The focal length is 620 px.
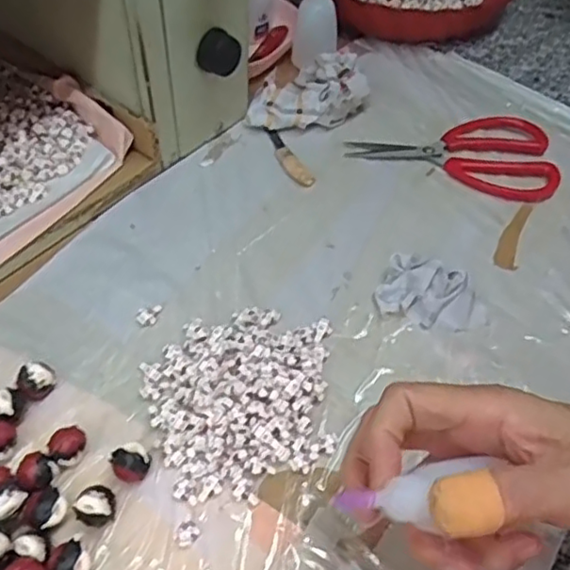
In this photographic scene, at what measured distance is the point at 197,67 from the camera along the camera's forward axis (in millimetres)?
458

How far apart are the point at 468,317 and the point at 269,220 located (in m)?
0.16

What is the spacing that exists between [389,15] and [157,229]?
34.1cm

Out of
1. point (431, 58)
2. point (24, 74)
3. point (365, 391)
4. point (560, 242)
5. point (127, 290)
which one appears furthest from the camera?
point (431, 58)

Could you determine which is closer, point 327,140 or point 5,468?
point 5,468

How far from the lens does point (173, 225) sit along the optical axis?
451 mm

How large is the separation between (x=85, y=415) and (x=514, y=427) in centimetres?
23.1

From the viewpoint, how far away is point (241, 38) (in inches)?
18.51

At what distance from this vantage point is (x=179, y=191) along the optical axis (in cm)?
47.9

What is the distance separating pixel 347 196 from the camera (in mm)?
478

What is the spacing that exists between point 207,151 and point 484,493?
36.6 centimetres

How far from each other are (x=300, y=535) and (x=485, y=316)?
0.610ft

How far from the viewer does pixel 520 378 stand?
1.247 feet

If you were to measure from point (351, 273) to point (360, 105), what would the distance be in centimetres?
19.1

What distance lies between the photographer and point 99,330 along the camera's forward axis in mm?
390

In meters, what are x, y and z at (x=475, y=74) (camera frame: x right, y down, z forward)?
(0.190, -0.209, 0.616)

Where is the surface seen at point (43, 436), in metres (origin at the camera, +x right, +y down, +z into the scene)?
(-0.134, 0.084, 0.342)

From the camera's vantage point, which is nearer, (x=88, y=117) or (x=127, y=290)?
(x=127, y=290)

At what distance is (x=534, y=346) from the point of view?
395 millimetres

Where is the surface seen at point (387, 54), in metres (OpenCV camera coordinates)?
(0.104, -0.233, 0.623)

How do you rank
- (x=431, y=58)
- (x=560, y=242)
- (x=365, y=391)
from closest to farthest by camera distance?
(x=365, y=391) → (x=560, y=242) → (x=431, y=58)

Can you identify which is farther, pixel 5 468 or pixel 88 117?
pixel 88 117

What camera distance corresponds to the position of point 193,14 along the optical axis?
430mm
